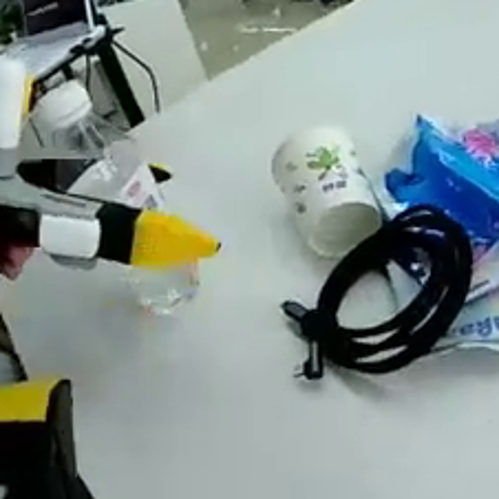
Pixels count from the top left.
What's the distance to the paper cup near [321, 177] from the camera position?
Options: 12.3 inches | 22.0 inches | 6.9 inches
12.3 inches
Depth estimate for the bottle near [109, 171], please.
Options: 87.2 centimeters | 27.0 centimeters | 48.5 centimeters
27.0 centimeters
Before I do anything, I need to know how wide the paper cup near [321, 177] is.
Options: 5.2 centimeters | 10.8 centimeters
5.2 centimeters
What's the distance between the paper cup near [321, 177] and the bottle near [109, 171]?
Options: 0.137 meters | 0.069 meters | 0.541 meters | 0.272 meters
0.137 meters
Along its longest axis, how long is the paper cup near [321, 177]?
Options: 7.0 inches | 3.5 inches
3.5 inches
